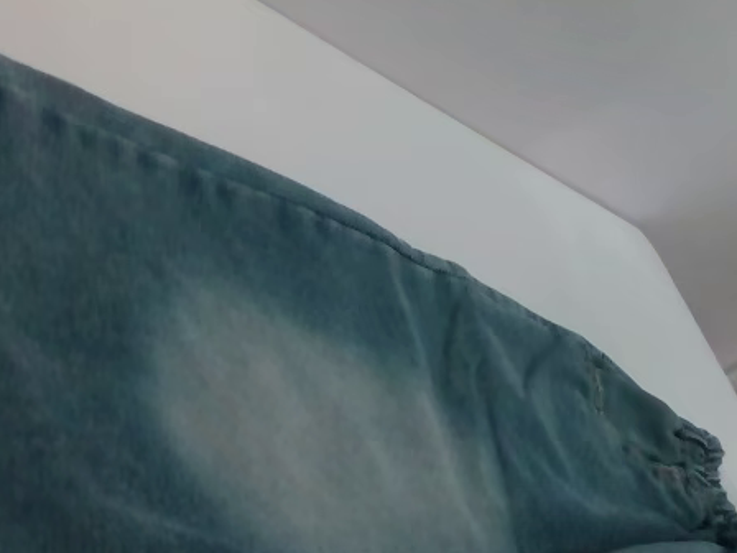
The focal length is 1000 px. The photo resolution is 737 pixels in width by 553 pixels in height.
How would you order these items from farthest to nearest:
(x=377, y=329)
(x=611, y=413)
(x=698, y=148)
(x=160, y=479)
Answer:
1. (x=698, y=148)
2. (x=611, y=413)
3. (x=377, y=329)
4. (x=160, y=479)

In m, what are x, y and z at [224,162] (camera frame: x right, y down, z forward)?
(-0.051, -0.040, 0.358)

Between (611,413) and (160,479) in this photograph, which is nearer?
(160,479)

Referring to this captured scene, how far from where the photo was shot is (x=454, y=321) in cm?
42.8

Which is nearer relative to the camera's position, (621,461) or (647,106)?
(621,461)

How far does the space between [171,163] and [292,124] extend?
0.351 ft

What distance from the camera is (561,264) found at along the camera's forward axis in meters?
0.628

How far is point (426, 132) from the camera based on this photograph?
56.0cm

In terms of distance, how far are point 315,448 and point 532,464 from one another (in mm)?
136

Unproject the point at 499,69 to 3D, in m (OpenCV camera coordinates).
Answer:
(0.076, -0.120, 0.584)

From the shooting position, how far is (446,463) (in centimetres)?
36.2

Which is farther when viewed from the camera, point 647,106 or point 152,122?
point 647,106

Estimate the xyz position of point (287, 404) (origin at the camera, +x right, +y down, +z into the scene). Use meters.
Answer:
(-0.025, 0.040, 0.311)

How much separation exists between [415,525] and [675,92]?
0.444 metres

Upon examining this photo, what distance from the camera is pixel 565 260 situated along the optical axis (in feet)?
2.086

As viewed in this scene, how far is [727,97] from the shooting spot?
70.1 cm

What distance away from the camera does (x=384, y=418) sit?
1.141 ft

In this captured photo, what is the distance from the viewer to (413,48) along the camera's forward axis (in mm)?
542

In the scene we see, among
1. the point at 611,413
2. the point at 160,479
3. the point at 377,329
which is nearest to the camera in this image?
the point at 160,479

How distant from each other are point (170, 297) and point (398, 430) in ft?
0.328

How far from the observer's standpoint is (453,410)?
0.386 m

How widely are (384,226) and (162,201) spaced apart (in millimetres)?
149

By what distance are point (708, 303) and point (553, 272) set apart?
560mm
